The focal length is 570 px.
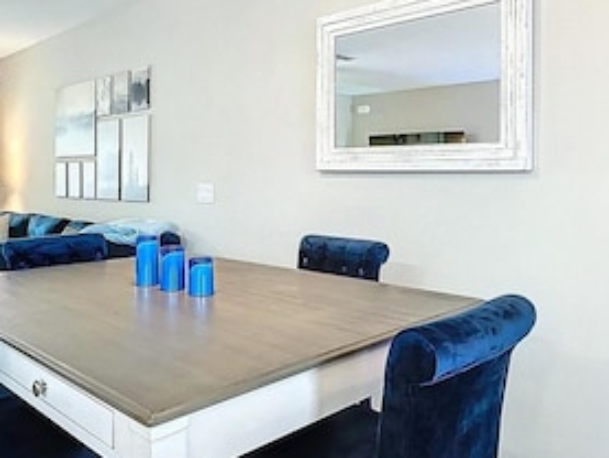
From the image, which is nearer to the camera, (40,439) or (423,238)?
(40,439)

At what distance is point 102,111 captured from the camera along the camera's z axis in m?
4.92

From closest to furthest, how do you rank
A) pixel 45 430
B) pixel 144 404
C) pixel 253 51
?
pixel 144 404 → pixel 45 430 → pixel 253 51

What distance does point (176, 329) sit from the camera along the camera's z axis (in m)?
1.47

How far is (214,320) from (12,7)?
438 centimetres

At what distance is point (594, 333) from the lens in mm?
2175

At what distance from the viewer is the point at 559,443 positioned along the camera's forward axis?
2317 mm

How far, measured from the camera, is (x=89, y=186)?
518 cm

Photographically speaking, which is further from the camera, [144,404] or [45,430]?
[45,430]

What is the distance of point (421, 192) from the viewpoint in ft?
8.70

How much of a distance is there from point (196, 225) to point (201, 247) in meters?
0.16

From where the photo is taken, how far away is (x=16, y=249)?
248cm

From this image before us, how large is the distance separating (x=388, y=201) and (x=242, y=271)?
85 centimetres

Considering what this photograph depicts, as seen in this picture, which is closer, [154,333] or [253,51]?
[154,333]

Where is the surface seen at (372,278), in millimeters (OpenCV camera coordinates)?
(281, 191, 2384)

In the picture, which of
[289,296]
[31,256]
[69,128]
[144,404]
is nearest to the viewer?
[144,404]

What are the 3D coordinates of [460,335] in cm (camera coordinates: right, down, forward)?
(28, 18, 103)

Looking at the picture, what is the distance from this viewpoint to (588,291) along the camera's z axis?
7.13 feet

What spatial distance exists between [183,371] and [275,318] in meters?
0.46

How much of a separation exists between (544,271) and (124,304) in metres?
1.58

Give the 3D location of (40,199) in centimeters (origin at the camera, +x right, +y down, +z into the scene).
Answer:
(-277, -34, 607)

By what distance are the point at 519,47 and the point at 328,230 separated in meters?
1.34

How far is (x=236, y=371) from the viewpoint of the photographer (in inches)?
46.1
